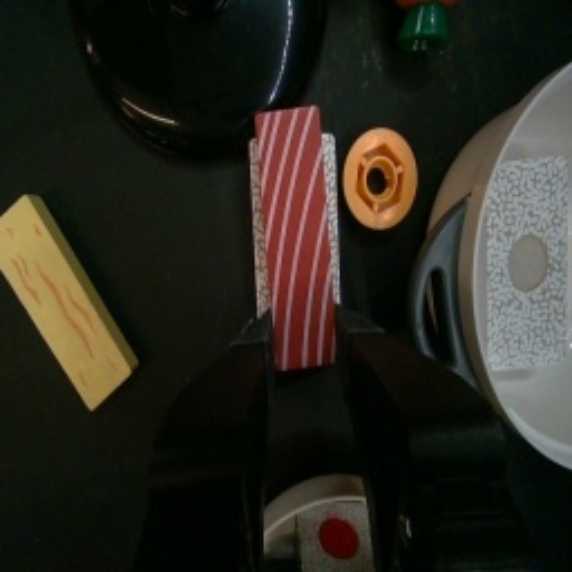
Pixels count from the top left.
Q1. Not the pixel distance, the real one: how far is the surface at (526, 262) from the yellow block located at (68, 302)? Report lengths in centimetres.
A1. 23.4 cm

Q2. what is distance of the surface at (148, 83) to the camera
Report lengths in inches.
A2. 7.2 in

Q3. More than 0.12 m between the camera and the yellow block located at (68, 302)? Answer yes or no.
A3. yes

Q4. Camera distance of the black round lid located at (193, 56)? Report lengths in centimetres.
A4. 18.3 cm

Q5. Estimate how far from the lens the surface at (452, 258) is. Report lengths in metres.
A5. 0.126 m

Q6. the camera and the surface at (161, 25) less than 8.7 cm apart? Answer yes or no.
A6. no

